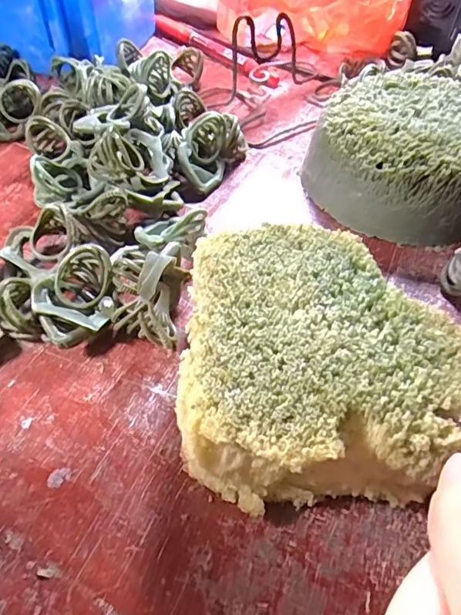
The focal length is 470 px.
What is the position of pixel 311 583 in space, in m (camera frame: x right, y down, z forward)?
(0.026, 0.088, 0.149)

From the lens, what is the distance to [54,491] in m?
0.17

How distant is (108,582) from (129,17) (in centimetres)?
36.7

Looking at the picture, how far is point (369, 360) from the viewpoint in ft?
0.51

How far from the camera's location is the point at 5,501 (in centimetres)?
16.2

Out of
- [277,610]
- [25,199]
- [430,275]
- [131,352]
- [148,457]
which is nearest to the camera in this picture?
[277,610]

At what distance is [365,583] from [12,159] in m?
0.29

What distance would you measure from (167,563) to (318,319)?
3.75 inches

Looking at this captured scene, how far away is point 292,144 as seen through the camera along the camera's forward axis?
0.30 meters

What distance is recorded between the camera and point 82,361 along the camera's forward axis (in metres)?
0.20

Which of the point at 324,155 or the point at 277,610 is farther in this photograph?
the point at 324,155

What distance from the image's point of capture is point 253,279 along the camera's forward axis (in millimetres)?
175

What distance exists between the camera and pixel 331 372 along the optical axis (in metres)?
0.15

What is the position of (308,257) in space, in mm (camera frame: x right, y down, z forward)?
(30, -19, 181)

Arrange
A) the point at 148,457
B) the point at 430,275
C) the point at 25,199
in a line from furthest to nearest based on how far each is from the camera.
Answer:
the point at 25,199 > the point at 430,275 > the point at 148,457

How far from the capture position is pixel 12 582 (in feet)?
0.48

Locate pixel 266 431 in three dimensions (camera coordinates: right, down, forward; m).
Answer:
(0.011, 0.036, 0.137)

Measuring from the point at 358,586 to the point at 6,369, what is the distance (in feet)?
0.51

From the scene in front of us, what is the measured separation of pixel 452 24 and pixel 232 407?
0.36 m

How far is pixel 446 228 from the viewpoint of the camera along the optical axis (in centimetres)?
24.0

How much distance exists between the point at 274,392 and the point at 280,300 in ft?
0.13

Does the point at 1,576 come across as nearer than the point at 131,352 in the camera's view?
Yes

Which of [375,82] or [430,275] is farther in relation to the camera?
[375,82]
